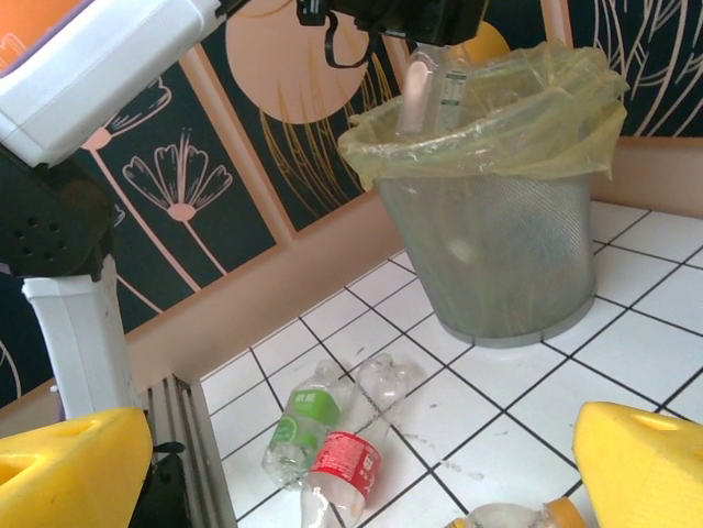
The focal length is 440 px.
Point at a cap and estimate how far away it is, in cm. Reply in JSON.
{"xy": [562, 510], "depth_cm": 31.7}
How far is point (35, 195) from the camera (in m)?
0.301
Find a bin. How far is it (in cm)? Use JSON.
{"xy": [487, 200], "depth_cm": 41.6}
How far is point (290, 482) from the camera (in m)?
0.473
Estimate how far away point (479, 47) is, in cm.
75.5
